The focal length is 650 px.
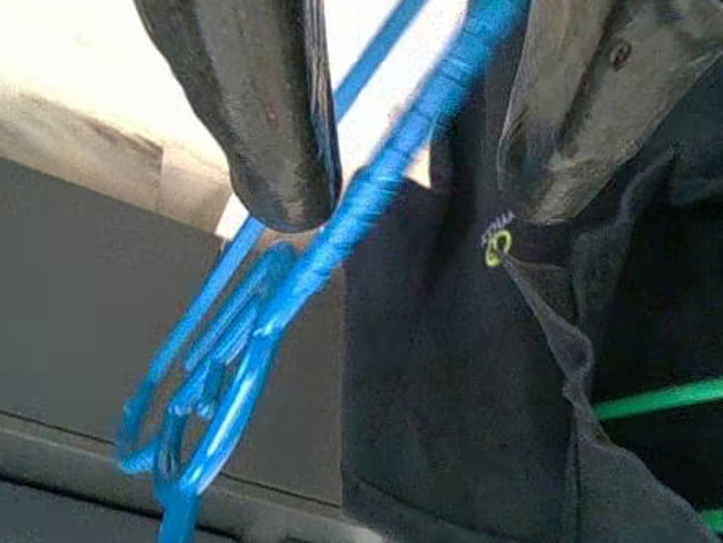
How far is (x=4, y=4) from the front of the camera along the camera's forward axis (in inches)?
32.34

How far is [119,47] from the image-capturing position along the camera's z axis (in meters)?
0.84

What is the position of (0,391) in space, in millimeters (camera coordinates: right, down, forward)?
(-317, 105, 596)

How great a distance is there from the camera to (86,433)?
0.60 metres

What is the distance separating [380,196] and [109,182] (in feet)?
3.17

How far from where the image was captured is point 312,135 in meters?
0.07

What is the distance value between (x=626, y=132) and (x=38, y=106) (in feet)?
3.25

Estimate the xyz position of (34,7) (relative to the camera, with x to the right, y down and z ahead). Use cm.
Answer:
(-40.2, -32.7, 81.8)

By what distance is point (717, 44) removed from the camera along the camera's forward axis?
0.06 metres

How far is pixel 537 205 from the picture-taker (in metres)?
0.09

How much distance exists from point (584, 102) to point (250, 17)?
0.04 metres

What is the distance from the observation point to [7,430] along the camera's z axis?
0.58 metres

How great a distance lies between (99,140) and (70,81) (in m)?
0.09

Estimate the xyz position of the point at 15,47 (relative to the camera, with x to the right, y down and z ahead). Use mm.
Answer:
(-447, -290, 862)

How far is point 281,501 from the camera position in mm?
619

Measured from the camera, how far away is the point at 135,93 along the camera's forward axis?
0.88 m
